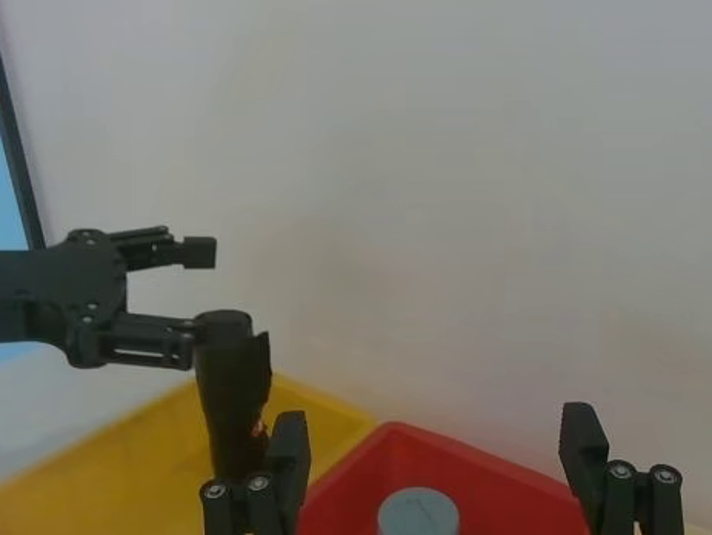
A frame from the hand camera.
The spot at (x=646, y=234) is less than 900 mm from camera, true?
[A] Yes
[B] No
[A]
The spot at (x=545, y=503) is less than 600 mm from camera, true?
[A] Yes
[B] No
[A]
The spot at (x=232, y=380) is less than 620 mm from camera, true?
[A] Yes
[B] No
[A]
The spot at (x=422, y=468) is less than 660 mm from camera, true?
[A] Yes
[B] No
[A]
